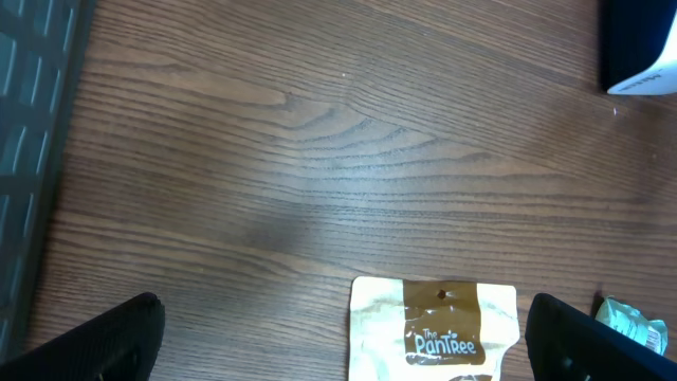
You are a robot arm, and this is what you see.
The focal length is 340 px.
Depth to the point at <620, 201>, please. (Unit: cm)

33.8 centimetres

In this picture, how far from the camera is the point at <574, 230>? (Unit: cm)

32.7 centimetres

In this image, is the point at <197, 69> over 11 centimetres away from the camera?

yes

Compared to the point at <227, 39>, how much farther from the lens is the point at <609, 262>? (Unit: cm)

7.7 centimetres

